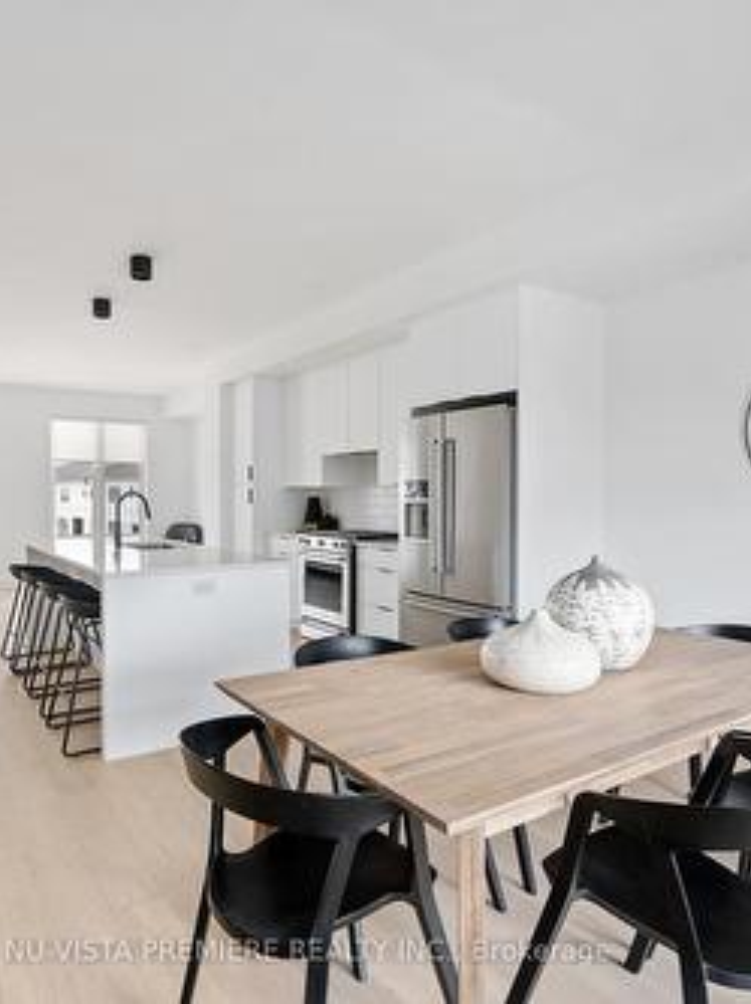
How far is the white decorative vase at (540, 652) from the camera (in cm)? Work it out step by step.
Endpoints: (478, 654), (600, 654)
Real size ~ 32.7 cm
Size in the image = 600 - 478 = 122 px
Focal length ~ 650 px
Distance from the camera = focal length * real size / size in the image = 650 * 32.7 / 122 = 174.2 cm
